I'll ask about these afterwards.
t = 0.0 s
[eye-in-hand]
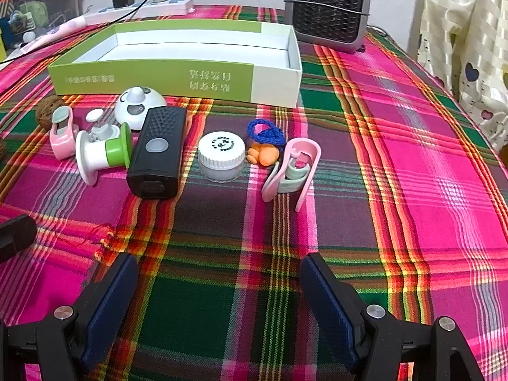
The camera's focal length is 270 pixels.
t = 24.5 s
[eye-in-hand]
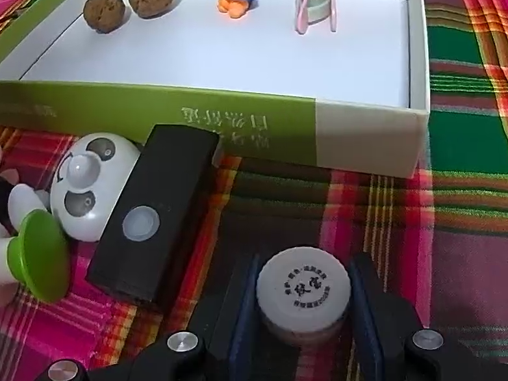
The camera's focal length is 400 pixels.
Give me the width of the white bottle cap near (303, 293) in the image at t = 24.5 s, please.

2.6 centimetres

